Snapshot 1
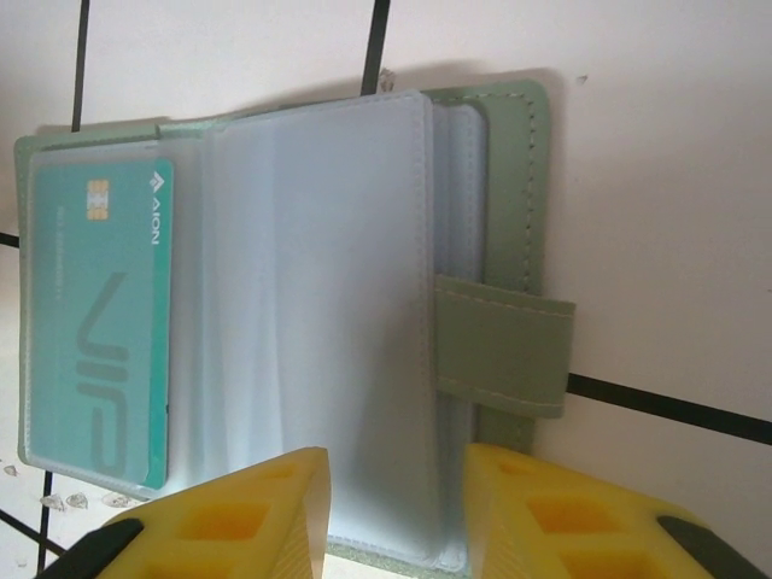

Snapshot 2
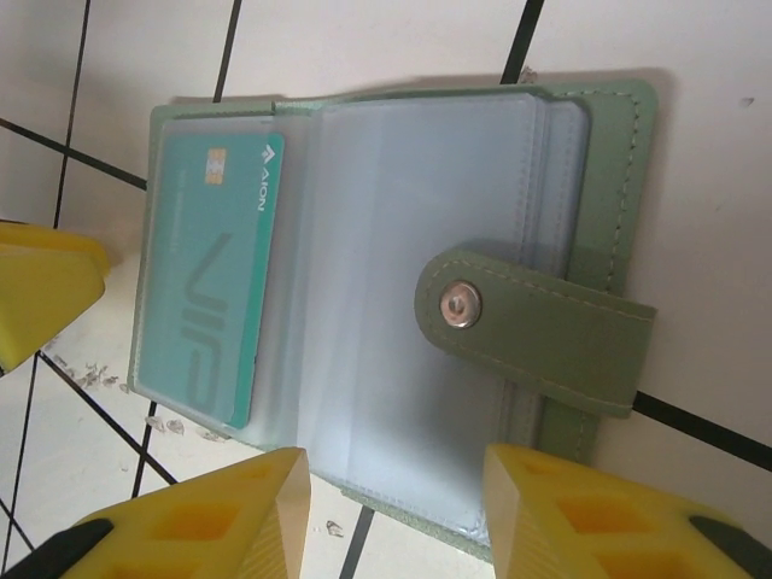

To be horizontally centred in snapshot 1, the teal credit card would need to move right.
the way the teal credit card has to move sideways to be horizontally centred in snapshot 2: right.
